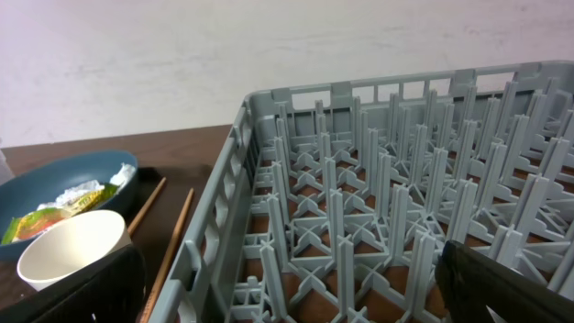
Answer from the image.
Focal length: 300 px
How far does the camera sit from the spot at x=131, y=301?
88 millimeters
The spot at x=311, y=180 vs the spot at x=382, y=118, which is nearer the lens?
The spot at x=311, y=180
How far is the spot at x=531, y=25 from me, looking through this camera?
525 millimeters
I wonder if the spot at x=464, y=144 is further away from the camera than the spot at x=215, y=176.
Yes
